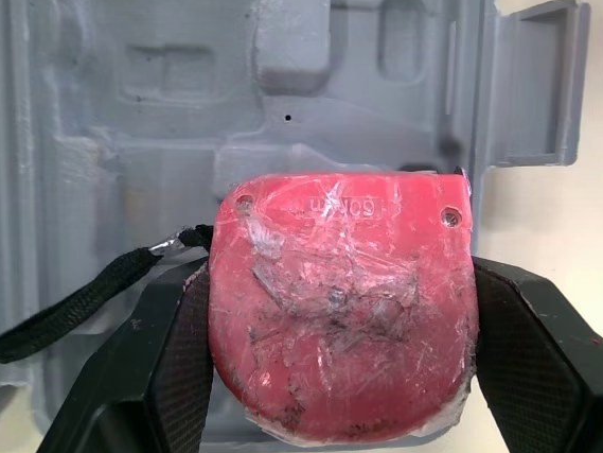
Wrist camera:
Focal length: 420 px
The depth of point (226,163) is 112mm.
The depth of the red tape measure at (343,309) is 82mm.
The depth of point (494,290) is 84mm.
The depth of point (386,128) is 117mm.
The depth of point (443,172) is 118mm.
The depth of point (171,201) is 113mm.
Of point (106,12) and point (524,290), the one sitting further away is point (106,12).
